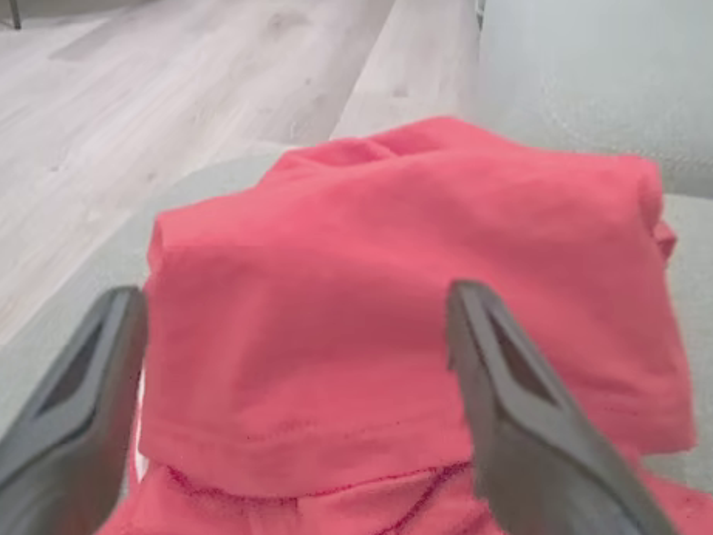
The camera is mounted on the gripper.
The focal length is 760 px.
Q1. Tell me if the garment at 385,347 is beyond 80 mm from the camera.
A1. yes

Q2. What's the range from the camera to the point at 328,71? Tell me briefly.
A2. Roughly 1702 mm.

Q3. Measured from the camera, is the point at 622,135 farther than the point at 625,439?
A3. yes

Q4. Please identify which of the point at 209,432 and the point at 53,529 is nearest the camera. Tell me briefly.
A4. The point at 53,529 is closer.

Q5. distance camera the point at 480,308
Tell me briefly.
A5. Its depth is about 100 mm.

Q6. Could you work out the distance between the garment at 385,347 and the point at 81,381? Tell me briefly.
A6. Somewhere around 114 mm.

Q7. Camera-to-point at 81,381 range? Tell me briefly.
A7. I'd say 87 mm.

